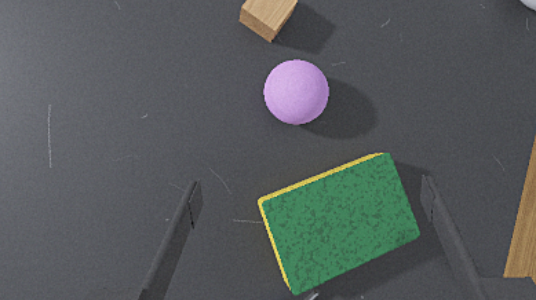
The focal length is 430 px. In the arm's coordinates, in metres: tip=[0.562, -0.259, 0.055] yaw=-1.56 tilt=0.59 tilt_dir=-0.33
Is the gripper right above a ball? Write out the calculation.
Ball: at (296, 91)
Where the gripper would land: (270, 181)
Error right in the image ≈ 0.011 m
Error up in the image ≈ 0.055 m
Image right, in the arm's axes = (cos(yaw), sin(yaw)) = (cos(-1.56), sin(-1.56)) = (0.011, -1.000)
Image up, in the arm's axes = (-sin(yaw), cos(yaw)) = (1.000, 0.011)
Move = error right · image right + error up · image up = 0.011 · (0.011, -1.000) + 0.055 · (1.000, 0.011) = (0.055, -0.010) m
Goal = tip + move = (0.562, -0.259) + (0.055, -0.010) = (0.617, -0.269) m
Distance to move = √(0.055² + (-0.010)²) = 0.056 m
Lined up (within 0.02 m)? 0.056 ≥ 0.02, so no
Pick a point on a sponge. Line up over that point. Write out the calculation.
Sponge: at (338, 220)
Where the gripper would land: (270, 181)
Error right in the image ≈ 0.038 m
Error up in the image ≈ -0.023 m
Image right, in the arm's axes = (cos(yaw), sin(yaw)) = (cos(-1.56), sin(-1.56)) = (0.011, -1.000)
Image up, in the arm's axes = (-sin(yaw), cos(yaw)) = (1.000, 0.011)
Move = error right · image right + error up · image up = 0.038 · (0.011, -1.000) + (-0.023) · (1.000, 0.011) = (-0.023, -0.038) m
Goal = tip + move = (0.562, -0.259) + (-0.023, -0.038) = (0.539, -0.297) m
Distance to move = √((-0.023)² + (-0.038)²) = 0.044 m
Lined up before moving (within 0.02 m)? 0.044 ≥ 0.02, so no
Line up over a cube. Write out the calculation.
Cube: at (268, 10)
Where the gripper would land: (270, 181)
Error right in the image ≈ -0.005 m
Error up in the image ≈ 0.112 m
Image right, in the arm's axes = (cos(yaw), sin(yaw)) = (cos(-1.56), sin(-1.56)) = (0.011, -1.000)
Image up, in the arm's axes = (-sin(yaw), cos(yaw)) = (1.000, 0.011)
Move = error right · image right + error up · image up = -0.005 · (0.011, -1.000) + 0.112 · (1.000, 0.011) = (0.112, 0.006) m
Goal = tip + move = (0.562, -0.259) + (0.112, 0.006) = (0.674, -0.253) m
Distance to move = √(0.112² + 0.006²) = 0.112 m
Lined up before moving (within 0.02 m)? 0.112 ≥ 0.02, so no
